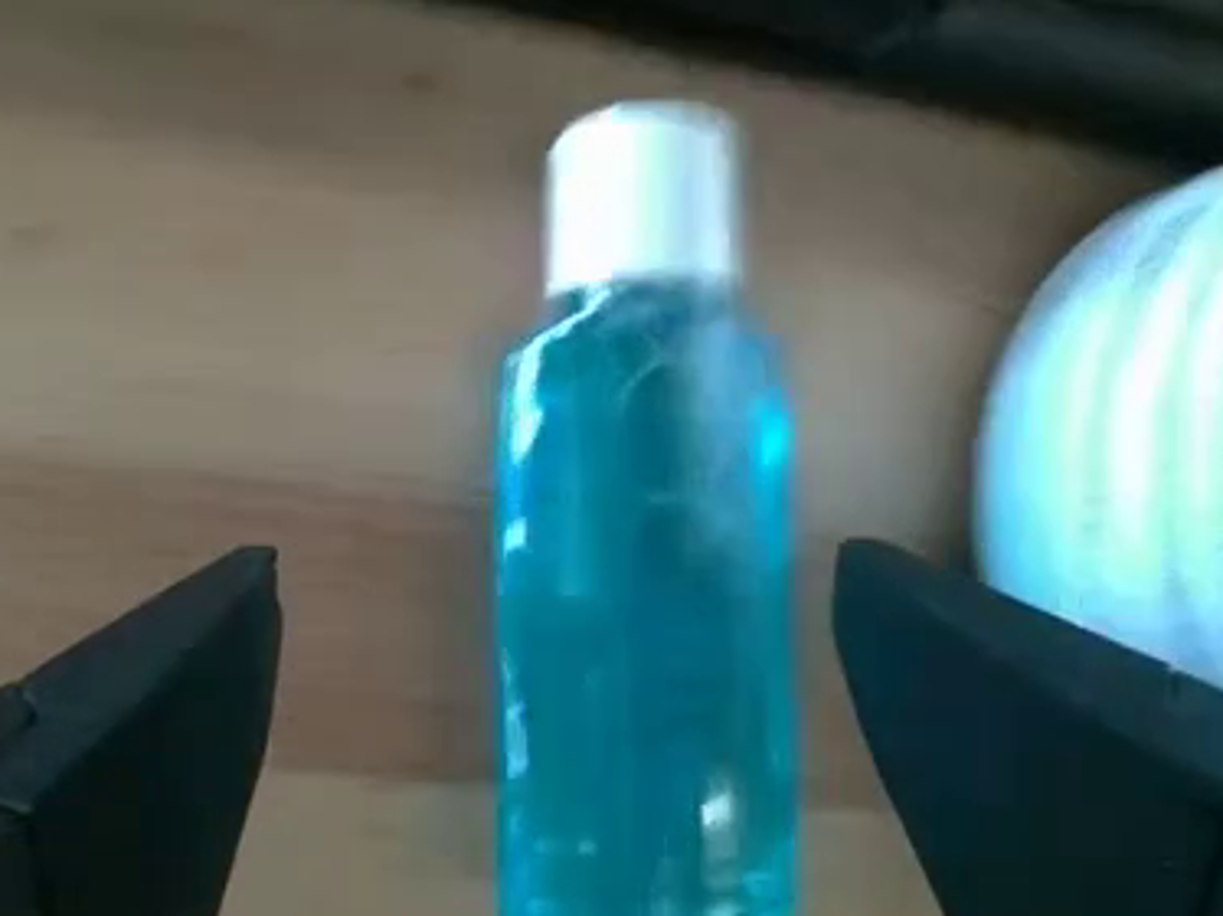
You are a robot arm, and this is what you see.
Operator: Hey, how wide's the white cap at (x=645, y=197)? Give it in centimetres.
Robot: I'd say 2.0 centimetres.
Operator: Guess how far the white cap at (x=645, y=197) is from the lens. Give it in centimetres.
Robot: That's 10.8 centimetres.
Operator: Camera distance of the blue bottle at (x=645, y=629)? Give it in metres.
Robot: Depth: 0.106 metres.
